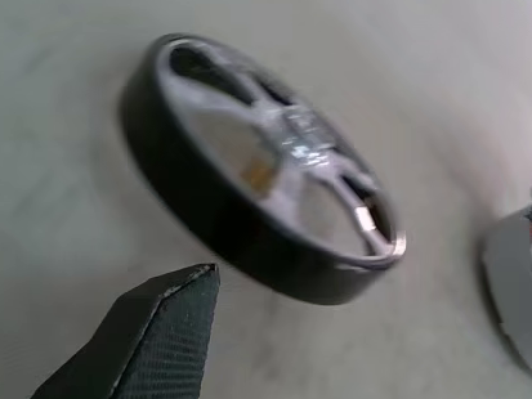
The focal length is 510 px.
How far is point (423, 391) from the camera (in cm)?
18.6
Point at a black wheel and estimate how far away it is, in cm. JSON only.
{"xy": [218, 179], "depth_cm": 11.1}
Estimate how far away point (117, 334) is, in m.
0.067
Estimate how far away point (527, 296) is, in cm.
22.7
